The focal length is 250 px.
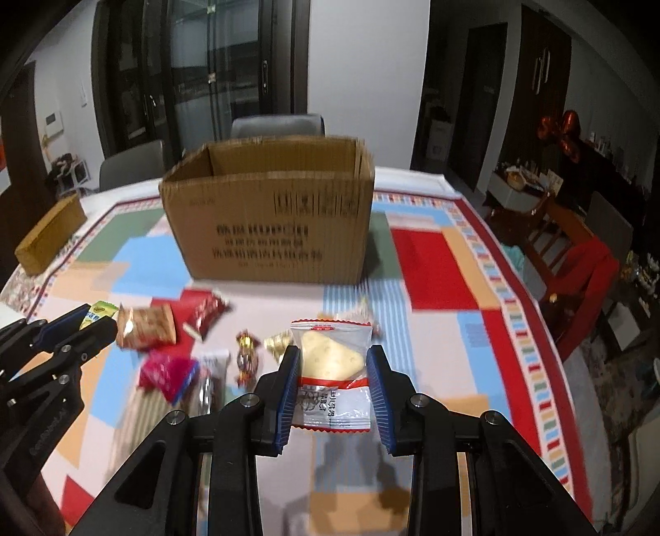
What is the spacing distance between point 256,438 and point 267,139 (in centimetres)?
35.8

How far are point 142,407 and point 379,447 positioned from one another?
9.62 inches

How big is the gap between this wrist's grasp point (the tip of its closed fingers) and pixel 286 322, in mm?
160

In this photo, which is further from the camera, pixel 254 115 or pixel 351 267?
pixel 254 115

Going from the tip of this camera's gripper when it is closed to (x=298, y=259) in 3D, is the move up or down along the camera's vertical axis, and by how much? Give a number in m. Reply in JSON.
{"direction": "up", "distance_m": 0.064}

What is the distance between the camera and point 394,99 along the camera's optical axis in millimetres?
1035

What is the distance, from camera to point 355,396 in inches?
4.26

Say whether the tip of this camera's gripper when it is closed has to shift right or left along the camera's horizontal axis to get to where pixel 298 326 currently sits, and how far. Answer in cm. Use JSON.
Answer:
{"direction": "left", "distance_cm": 2.0}

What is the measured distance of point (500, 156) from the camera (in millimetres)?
1799

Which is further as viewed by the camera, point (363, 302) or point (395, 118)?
point (395, 118)

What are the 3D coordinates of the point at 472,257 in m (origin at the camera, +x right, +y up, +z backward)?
(0.231, 0.045, -0.379)

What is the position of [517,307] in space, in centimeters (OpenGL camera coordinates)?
(26.8, -3.4, -30.0)

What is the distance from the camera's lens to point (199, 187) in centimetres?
21.4

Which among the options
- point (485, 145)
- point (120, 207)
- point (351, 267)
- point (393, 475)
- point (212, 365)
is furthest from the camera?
point (485, 145)

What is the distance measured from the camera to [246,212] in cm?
23.8

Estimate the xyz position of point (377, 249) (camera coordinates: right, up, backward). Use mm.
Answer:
(67, 53, -380)

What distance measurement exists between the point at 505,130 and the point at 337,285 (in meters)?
2.494

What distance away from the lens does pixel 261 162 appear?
13.14 inches

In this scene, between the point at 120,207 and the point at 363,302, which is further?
the point at 120,207

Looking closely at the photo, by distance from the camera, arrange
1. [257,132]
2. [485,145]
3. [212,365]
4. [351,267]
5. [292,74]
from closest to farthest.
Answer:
[212,365] → [351,267] → [257,132] → [292,74] → [485,145]

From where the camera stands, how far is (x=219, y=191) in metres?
0.219

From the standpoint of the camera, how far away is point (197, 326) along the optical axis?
25.4cm

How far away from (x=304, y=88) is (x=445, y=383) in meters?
1.381

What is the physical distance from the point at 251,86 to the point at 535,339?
1.624m

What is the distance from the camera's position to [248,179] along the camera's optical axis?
212 millimetres

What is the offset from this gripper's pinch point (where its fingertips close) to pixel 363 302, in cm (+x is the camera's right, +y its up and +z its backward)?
(3.1, 1.7, -14.4)

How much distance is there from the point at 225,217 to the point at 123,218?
0.480 metres
